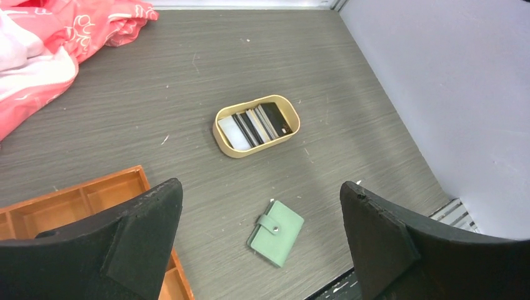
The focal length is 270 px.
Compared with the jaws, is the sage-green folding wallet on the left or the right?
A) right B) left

A)

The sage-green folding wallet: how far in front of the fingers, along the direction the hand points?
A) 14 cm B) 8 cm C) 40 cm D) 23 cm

A)

